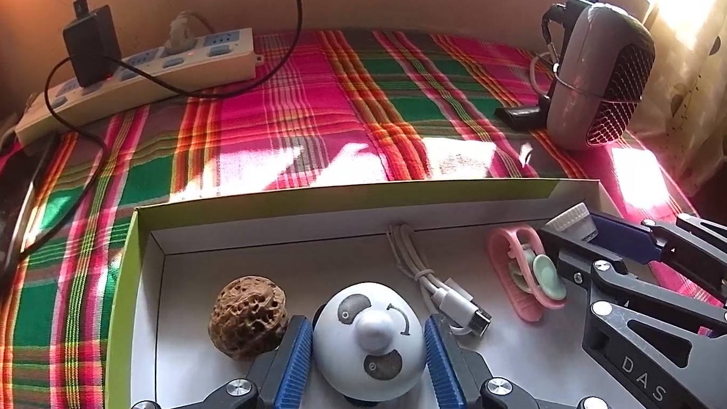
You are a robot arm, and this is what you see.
**Question:** To move the view from the brown wrinkled walnut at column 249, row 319 over to the round white panda-face toy, should the frame pan left or right?
A: right
B: left
**Answer:** A

**Question:** Pushing it away from the image centre, which direction does the pink clip go: left or right?
A: right
B: left
**Answer:** A

**Question:** If some code reports x(the pink clip) < x(the round white panda-face toy) for this photo, which way across the image, left or right, does its x-axis run?
A: left
B: right
**Answer:** A

**Question:** In a depth map where nearer surfaces are rendered brighter, which of the brown wrinkled walnut or the pink clip would appear brighter?
A: the brown wrinkled walnut
B: the pink clip
**Answer:** A

**Question:** If objects were handed over in order from the top of the image to the bottom, which of the round white panda-face toy or the pink clip would be handed over last?
A: the pink clip
B: the round white panda-face toy
**Answer:** B

**Question:** Someone ordered these by distance from the lens, farthest first: the pink clip, then the brown wrinkled walnut. Is that correct or wrong?
A: correct
B: wrong
**Answer:** A

